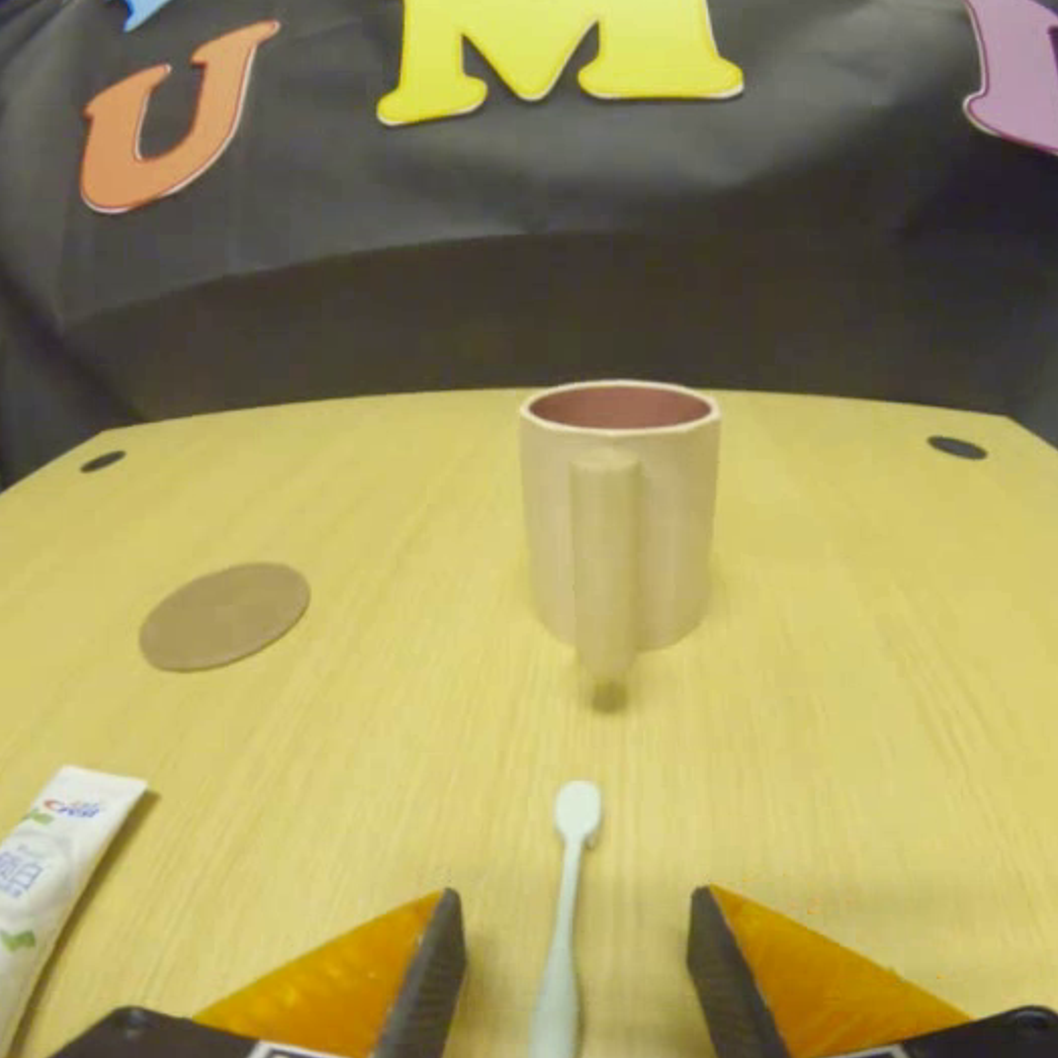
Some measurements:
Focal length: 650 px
Prompt: Suppose the picture is shown in a mirror. Does the round coaster at x=225, y=613 then appear on the right?
Response: yes

Prompt: After a vertical flip of this frame, where would the round coaster at x=225, y=613 appear: right or left?
Response: left

